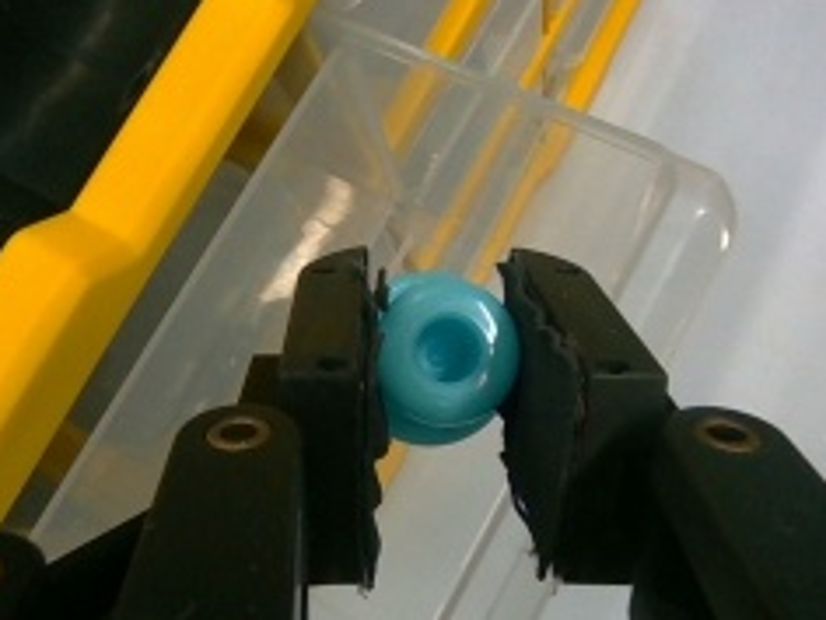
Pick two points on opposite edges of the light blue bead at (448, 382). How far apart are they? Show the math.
Real size ≈ 2.1 cm
Edge pixels: (448, 274), (448, 443)
Apparent size = 443 − 274 = 169 px
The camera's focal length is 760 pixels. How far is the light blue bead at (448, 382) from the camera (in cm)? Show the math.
Distance from the camera = focal length × real size / apparent size = 760 × 2.1 / 169 = 9.4 cm
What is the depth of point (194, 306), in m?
0.143
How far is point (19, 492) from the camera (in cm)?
12.6
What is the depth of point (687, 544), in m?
0.066
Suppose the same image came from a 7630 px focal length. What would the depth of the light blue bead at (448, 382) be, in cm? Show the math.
Distance from the camera = focal length × real size / apparent size = 7630 × 2.1 / 169 = 94.8 cm
